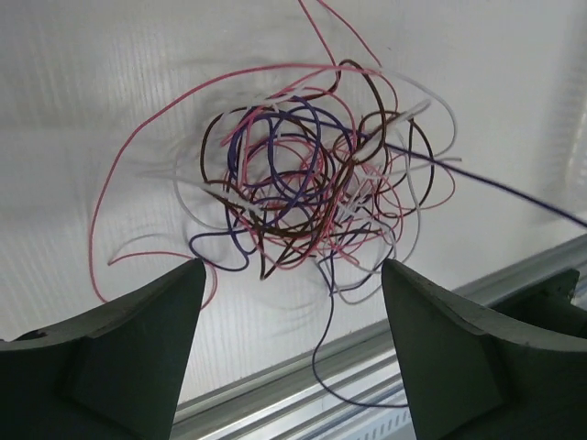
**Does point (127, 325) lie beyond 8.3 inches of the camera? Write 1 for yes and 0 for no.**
0

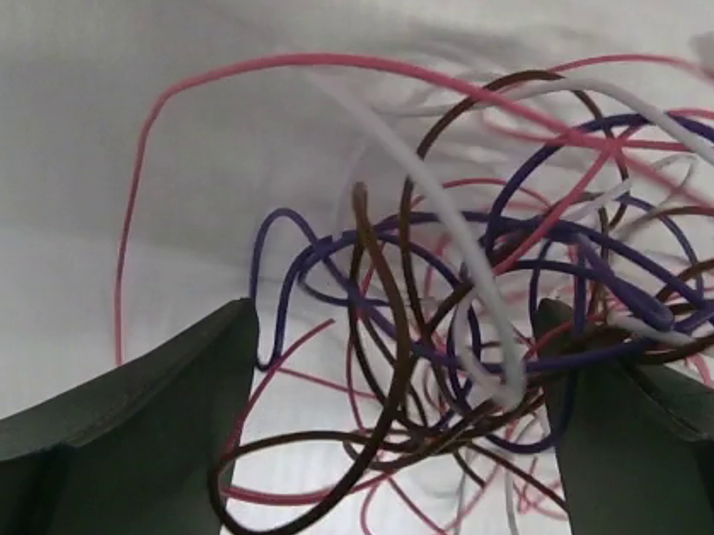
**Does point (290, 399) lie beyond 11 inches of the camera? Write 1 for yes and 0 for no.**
0

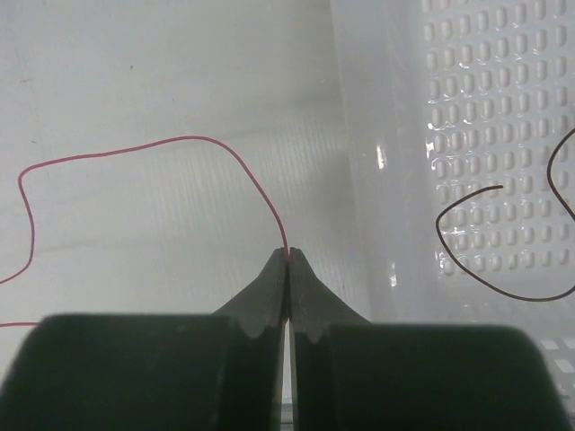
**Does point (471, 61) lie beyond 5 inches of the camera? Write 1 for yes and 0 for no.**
1

